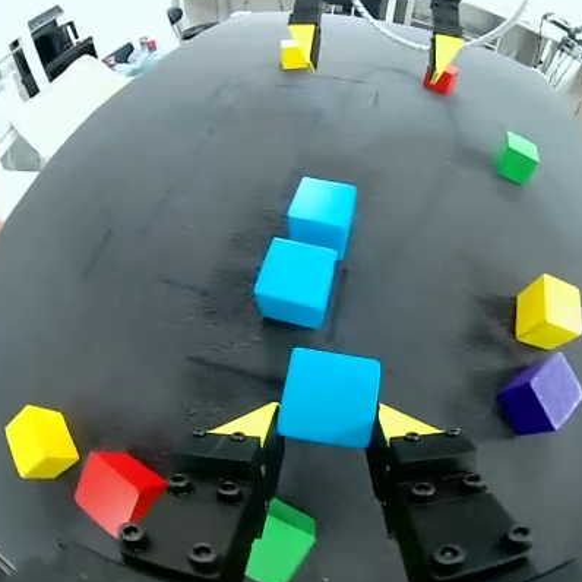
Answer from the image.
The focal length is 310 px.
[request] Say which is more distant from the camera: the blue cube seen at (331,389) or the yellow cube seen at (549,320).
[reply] yellow cube
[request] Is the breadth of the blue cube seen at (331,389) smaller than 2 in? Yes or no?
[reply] Yes
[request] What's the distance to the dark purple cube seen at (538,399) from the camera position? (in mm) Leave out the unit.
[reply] 110
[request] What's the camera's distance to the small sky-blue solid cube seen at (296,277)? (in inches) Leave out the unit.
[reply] 5.3
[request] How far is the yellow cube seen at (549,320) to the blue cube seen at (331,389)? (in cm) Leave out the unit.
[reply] 12.0
